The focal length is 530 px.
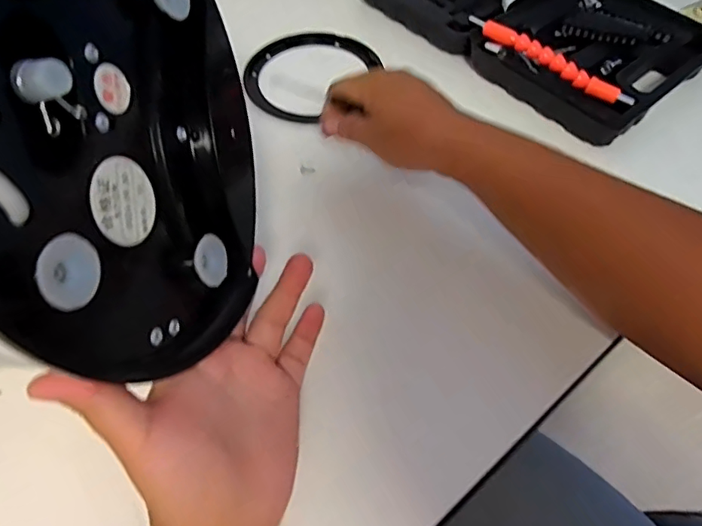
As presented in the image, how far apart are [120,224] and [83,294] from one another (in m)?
0.047

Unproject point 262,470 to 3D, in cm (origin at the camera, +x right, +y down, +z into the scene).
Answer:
(-4.1, 9.5, 25.1)

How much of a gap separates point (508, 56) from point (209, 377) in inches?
16.21

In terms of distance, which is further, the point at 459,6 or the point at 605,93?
the point at 459,6

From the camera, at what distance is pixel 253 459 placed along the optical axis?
0.250m

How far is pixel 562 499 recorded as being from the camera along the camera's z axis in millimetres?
474

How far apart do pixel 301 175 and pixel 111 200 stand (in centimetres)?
22.5

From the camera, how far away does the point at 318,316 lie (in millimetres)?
304

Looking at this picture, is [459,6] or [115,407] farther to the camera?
[459,6]

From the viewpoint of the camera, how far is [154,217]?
249 millimetres

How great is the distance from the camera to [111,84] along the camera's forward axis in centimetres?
22.7

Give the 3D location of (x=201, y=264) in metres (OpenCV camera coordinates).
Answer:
(-0.073, 0.000, 0.260)

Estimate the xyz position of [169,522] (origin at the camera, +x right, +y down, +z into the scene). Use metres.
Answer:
(-0.075, 0.107, 0.228)

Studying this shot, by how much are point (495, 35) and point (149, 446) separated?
0.452m

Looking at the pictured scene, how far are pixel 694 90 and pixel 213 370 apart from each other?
598 millimetres

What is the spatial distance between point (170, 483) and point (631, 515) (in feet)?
1.455

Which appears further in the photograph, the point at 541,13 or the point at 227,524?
the point at 541,13

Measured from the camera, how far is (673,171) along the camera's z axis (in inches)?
24.96

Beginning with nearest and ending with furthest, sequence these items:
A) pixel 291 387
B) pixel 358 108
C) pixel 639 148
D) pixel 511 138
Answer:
1. pixel 291 387
2. pixel 511 138
3. pixel 358 108
4. pixel 639 148

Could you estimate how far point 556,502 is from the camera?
473 millimetres

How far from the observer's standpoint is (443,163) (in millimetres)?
339

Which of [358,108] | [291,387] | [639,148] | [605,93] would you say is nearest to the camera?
[291,387]

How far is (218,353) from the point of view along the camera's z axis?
27.5cm
